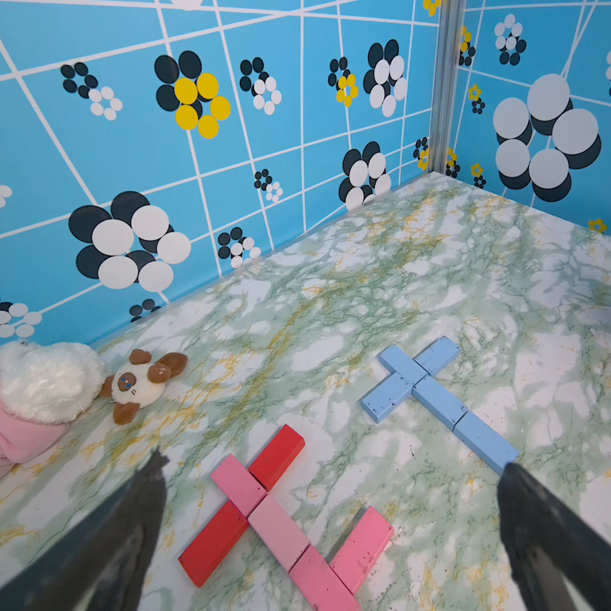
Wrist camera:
With respect to the gripper tips, the lateral displacement of the pink foot block seen at (354, 561) is 2.7cm to the right.
Compared with the fingertips, the blue cross seen at (412, 372) sits off to the side by 11.3cm to the right.
The distance separating the light blue block seen at (446, 406) from the fingertips is 35.1cm.
The approach depth from the fingertips to the blue cross seen at (412, 372) is about 28.6cm.
Counting only the direction the gripper points, the pink foot block seen at (354, 561) is ahead of the jaw tips by 10.8cm.
